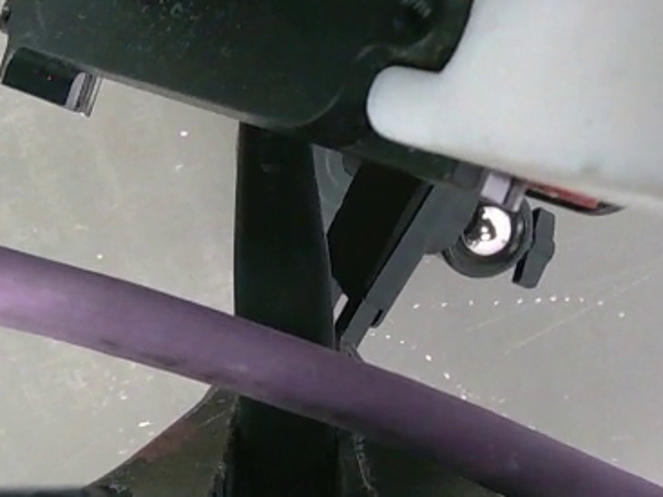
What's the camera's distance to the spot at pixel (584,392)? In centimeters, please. 41.2 centimeters
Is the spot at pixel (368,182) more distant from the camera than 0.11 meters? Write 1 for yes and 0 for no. 1
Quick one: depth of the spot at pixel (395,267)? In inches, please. 7.0 inches
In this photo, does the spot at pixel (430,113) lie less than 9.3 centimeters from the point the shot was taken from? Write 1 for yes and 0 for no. 1
